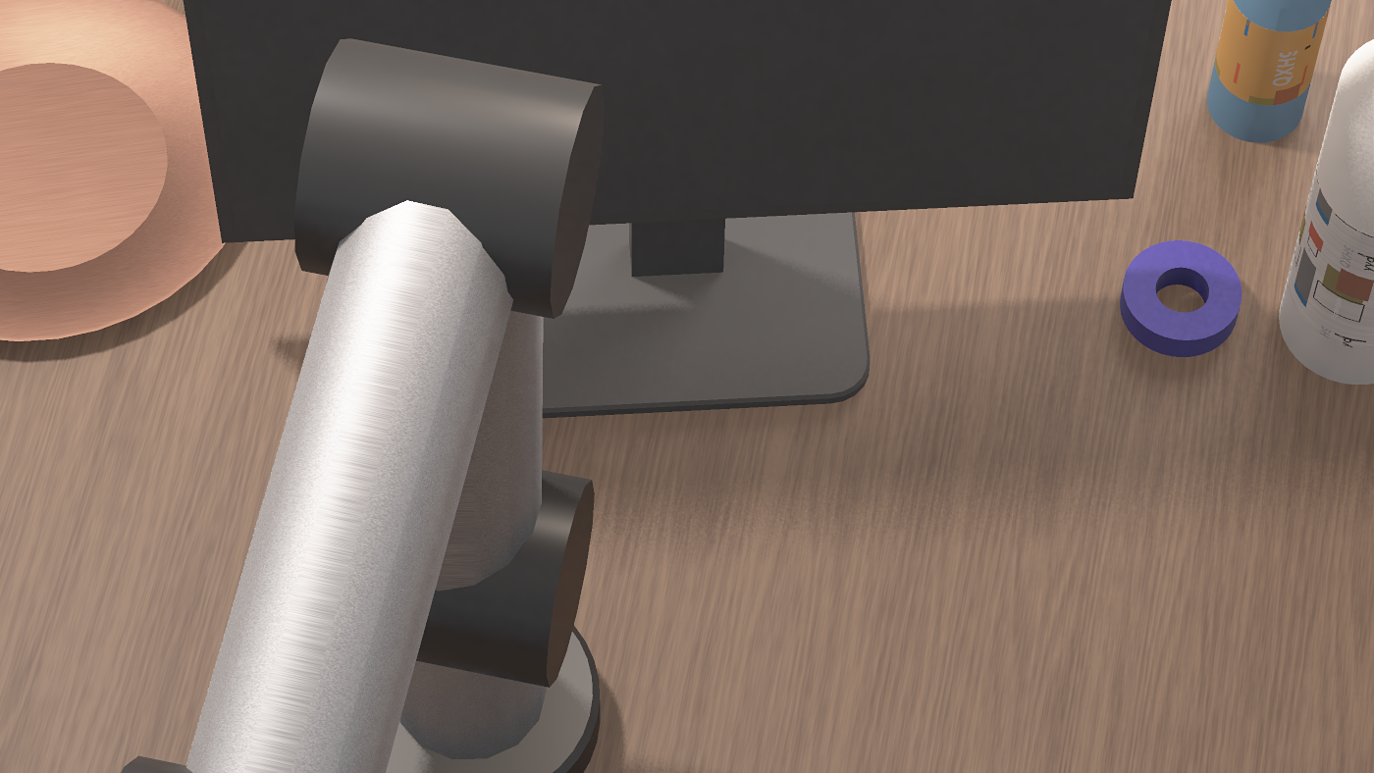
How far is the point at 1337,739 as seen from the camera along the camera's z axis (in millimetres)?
2229

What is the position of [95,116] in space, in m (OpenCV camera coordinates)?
(-0.363, -0.166, 2.435)

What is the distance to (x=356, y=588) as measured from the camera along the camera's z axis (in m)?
1.70

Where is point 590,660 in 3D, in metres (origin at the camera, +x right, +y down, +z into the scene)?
(-0.054, 0.153, 2.211)

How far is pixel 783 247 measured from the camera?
93.84 inches

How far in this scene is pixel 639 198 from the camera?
2283 mm

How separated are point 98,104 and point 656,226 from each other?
0.37m

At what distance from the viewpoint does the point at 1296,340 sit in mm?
2348

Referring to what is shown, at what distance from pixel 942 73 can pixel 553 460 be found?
0.33 metres

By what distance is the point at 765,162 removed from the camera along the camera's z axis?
7.413 ft

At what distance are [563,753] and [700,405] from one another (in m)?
0.25

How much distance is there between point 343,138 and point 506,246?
0.09 meters

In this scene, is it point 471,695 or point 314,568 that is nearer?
point 314,568

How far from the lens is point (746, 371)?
2338 millimetres

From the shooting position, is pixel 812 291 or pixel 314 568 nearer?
pixel 314 568

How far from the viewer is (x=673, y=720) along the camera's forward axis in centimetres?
223.0

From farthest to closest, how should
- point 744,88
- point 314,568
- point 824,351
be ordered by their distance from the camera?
point 824,351 > point 744,88 > point 314,568
